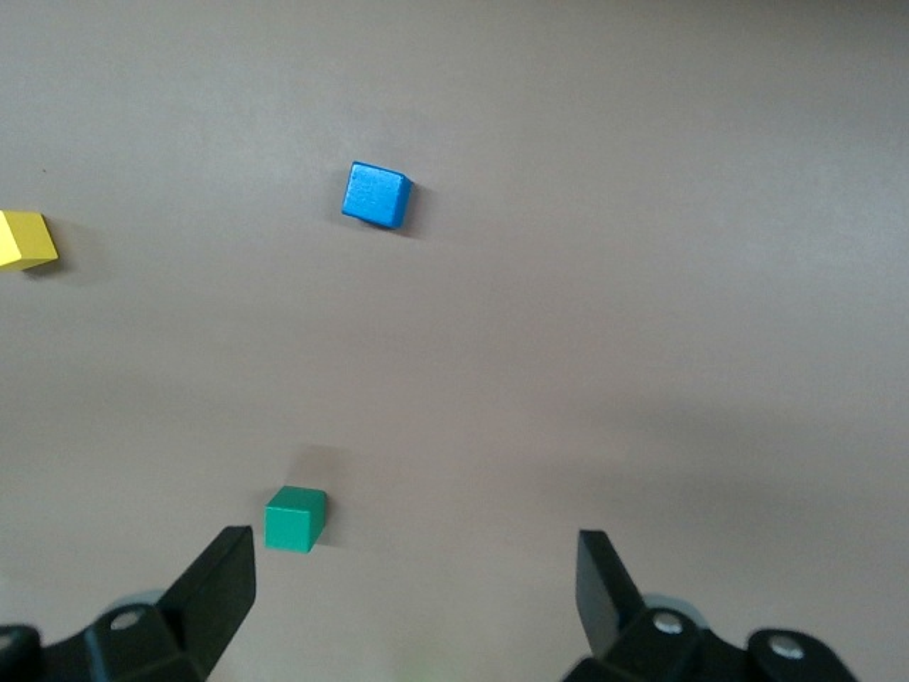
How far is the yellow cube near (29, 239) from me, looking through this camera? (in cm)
The yellow cube near (29, 239) appears at a camera distance of 55.7 centimeters.
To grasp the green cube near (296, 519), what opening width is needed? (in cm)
From the image, the width of the green cube near (296, 519) is estimated at 6.5 centimeters.
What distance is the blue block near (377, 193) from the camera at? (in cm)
Looking through the camera, the blue block near (377, 193) is about 50.4 centimeters away.
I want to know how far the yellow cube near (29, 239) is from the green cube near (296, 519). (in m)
Between the yellow cube near (29, 239) and the green cube near (296, 519), the distance is 0.396 meters.
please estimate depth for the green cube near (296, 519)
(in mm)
The green cube near (296, 519) has a depth from the camera of 570 millimeters.
